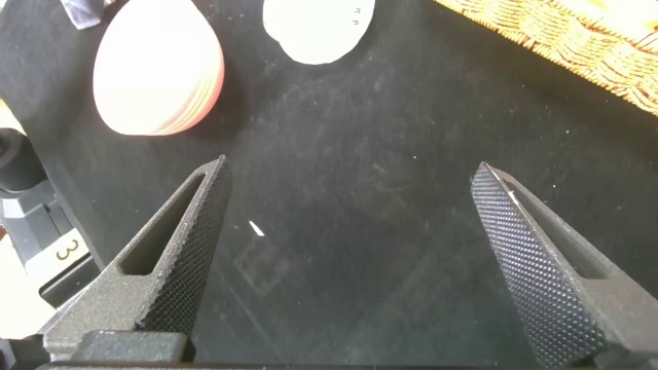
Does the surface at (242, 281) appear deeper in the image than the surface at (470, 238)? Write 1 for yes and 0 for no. 1
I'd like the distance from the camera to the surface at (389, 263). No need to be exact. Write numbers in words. Eleven inches
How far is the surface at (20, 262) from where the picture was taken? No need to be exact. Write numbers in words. Twenty inches
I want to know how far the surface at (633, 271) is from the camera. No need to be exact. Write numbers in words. Eight inches
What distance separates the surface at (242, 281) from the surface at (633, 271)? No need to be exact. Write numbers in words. Twelve inches
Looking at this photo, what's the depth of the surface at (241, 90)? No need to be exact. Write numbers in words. Fourteen inches
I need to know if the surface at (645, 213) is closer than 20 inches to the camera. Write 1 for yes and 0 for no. 1
